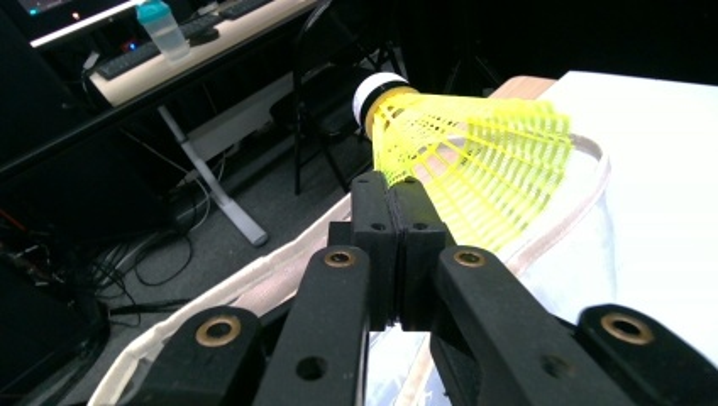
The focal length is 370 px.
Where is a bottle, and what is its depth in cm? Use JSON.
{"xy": [156, 17], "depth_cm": 101.4}
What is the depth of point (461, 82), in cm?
158.2
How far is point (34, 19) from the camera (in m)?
1.11
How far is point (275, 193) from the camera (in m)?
1.75
